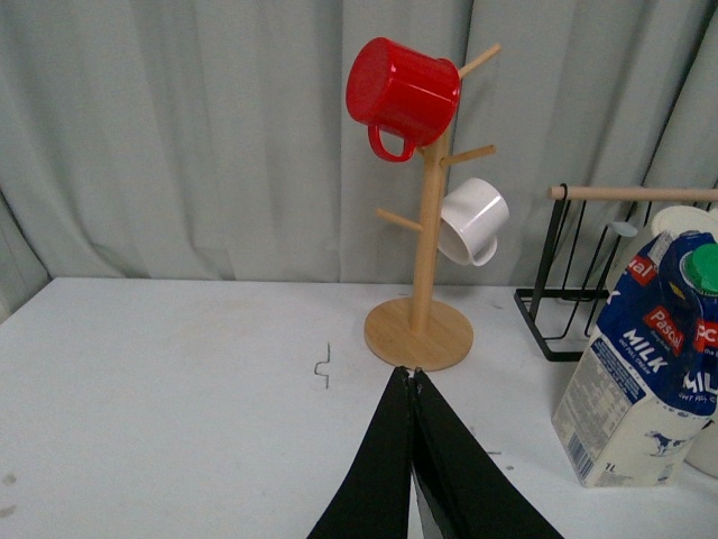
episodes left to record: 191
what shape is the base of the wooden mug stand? round, a flat disc
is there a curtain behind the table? Yes, a grey curtain hangs behind it.
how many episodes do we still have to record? 191 episodes
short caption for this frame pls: Mug tree and carton on white table
How far back from the lens is the carton at (645, 383)? 311 mm.
